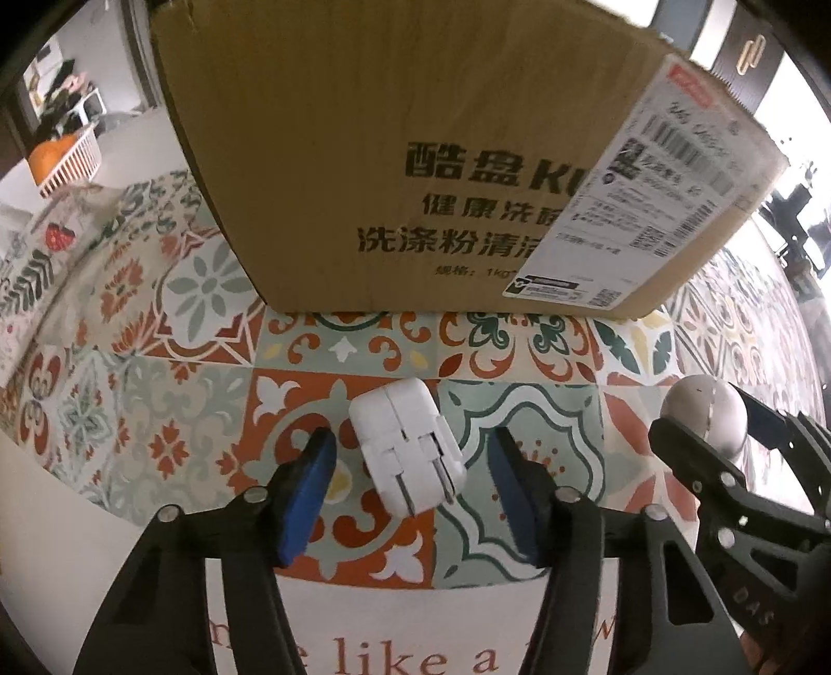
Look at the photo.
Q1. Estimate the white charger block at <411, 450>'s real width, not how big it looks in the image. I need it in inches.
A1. About 1.1 in.

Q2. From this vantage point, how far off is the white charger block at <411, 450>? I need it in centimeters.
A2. Maybe 9.8 cm.

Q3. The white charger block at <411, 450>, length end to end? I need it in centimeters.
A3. I'd put the white charger block at <411, 450> at 4.3 cm.

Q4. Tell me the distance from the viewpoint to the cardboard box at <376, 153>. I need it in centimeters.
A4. The depth is 7.7 cm.

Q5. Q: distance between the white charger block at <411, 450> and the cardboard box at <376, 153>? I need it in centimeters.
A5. Close to 9.0 cm.

